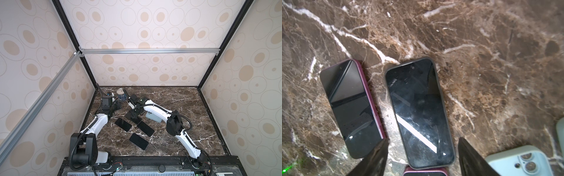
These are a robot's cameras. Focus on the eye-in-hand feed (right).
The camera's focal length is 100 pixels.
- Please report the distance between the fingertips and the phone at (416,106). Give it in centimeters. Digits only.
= 5.6
